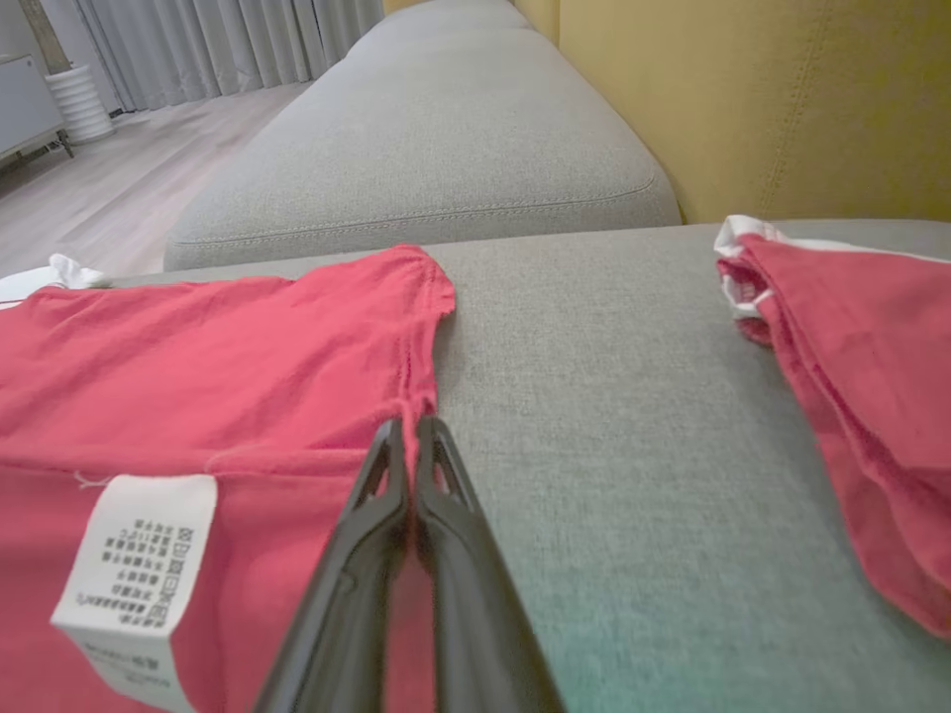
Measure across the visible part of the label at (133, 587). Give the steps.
Physical size ≈ 2.5 cm
Opposite edges: (67, 581), (191, 594)
Apparent size = sqrt((191 - 67)^2 + (594 - 581)^2) = 125 px
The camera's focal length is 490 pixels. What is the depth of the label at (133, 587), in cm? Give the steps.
Depth = focal length * physical size / apparent size = 490 * 2.5 / 125 = 9.8 cm
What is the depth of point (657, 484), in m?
0.157
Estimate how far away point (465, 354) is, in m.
0.220
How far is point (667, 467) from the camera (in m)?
0.162
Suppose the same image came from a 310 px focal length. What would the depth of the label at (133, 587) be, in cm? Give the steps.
Depth = focal length * physical size / apparent size = 310 * 2.5 / 125 = 6.2 cm
